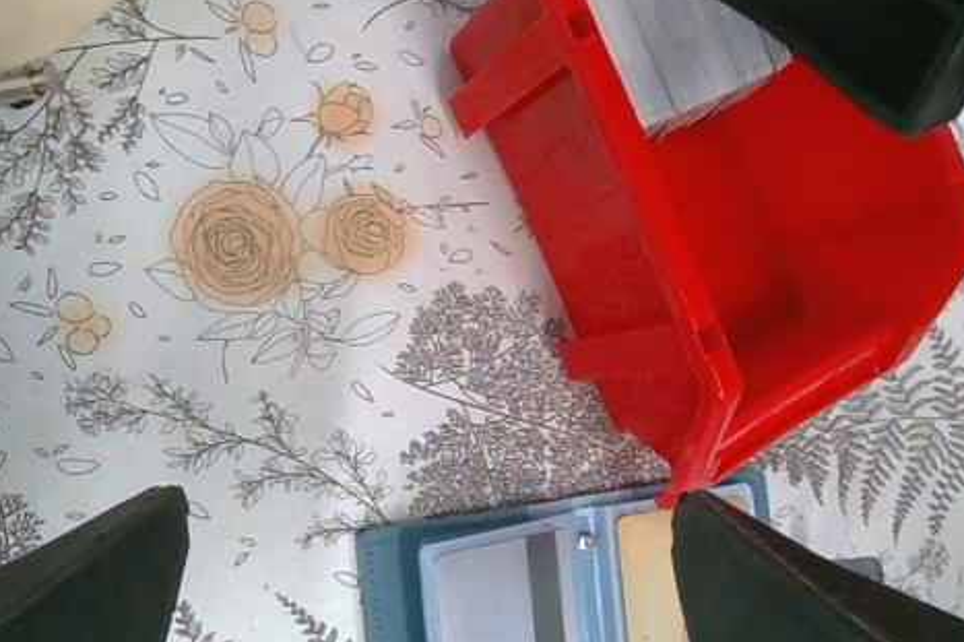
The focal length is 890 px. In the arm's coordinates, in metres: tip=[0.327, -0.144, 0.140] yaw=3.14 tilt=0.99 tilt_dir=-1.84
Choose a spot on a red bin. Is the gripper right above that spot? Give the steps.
Red bin: pixel (758, 240)
Going straight down, the gripper lands at: (275, 479)
Error right in the picture ≈ 0.184 m
Error up in the picture ≈ 0.090 m
Picture right, in the arm's axes = (cos(yaw), sin(yaw)) = (cos(3.14), sin(3.14)) = (-1.000, 0.002)
Picture up, in the arm's axes = (-sin(yaw), cos(yaw)) = (-0.002, -1.000)
Move = error right × picture right + error up × picture up = 0.184 × (-1.000, 0.002) + 0.090 × (-0.002, -1.000) = (-0.184, -0.090) m
Goal = tip + move = (0.327, -0.144) + (-0.184, -0.090) = (0.143, -0.234) m
Length of the move = √((-0.184)² + (-0.090)²) = 0.205 m
Lined up (within 0.02 m)? 0.205 ≥ 0.02, so no
